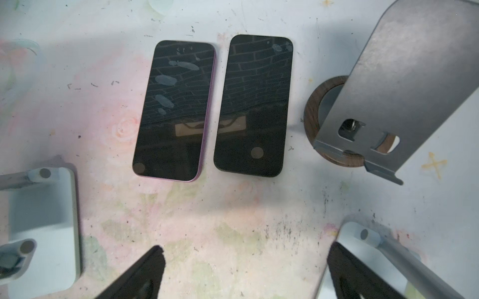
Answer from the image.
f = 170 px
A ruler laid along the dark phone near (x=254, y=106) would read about 0.148m.
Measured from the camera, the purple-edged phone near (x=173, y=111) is 0.182m away.
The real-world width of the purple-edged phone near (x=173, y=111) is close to 0.073m.
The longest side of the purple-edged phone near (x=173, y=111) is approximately 0.147m.
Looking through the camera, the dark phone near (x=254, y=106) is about 0.182m away.
